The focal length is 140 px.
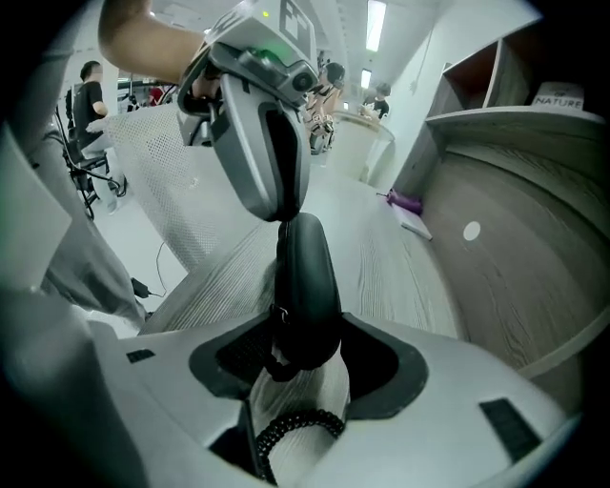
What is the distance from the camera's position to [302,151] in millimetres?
119

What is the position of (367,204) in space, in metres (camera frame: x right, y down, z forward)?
(0.194, -0.121, 0.425)

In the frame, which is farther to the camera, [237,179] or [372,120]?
[372,120]

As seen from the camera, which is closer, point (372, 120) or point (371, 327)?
point (371, 327)

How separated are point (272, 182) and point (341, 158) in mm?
1113

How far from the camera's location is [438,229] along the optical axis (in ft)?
1.140

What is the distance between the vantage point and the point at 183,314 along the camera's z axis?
4.29 inches

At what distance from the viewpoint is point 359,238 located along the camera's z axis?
0.275 metres

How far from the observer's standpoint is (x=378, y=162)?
1.350 m

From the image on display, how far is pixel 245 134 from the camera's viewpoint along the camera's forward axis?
6.8cm

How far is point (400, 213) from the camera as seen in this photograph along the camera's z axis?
16.68 inches

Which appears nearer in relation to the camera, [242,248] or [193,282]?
[193,282]

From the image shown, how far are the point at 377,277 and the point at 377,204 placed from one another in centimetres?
33.4

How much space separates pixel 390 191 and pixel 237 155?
0.594m

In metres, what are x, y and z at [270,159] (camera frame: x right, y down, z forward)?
(-0.023, -0.054, 0.084)

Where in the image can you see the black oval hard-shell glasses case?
[308,276]

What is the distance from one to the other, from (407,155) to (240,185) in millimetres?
611

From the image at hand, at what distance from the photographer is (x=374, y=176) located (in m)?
1.378
